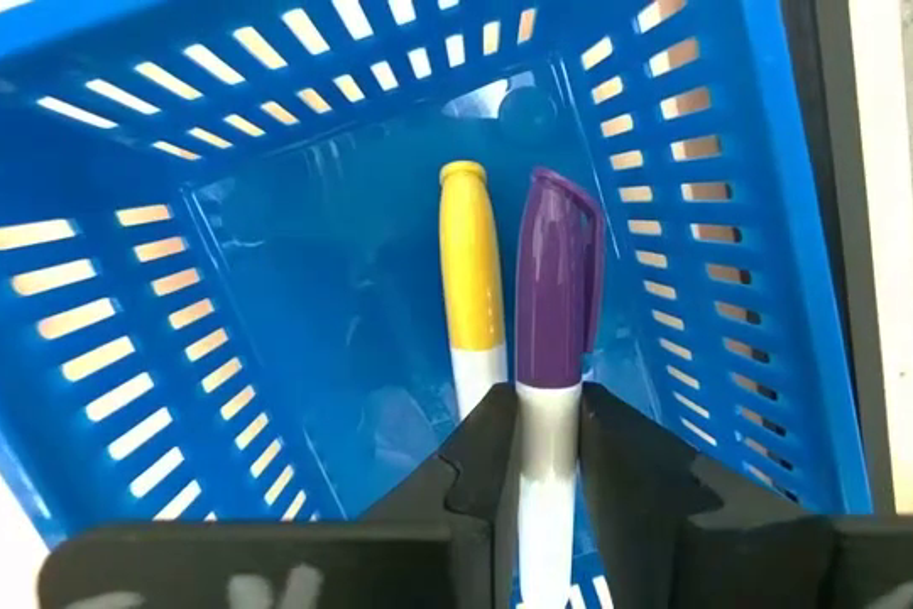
Under 50 millimetres from my fingertips to the purple-capped marker at (552, 288)? Format: JSON
Answer: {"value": true}
Move the jaws to point at the yellow-capped marker at (470, 254): how far each way, in millimeters? Format: JSON Count right and down as positive.
Answer: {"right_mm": -15, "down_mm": -26}
Forward distance along the gripper's axis, fingertips to the yellow-capped marker at (470, 254), in millimeters? Format: JSON
Answer: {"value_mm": 15}
To point my fingers straight at the blue basket at (154, 220), up or down in my image? Format: JSON
Answer: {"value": "up"}
How far must I translate sideways so my jaws align with the blue basket at (154, 220), in millimeters? Format: JSON Positive means right.
Answer: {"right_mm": -79}
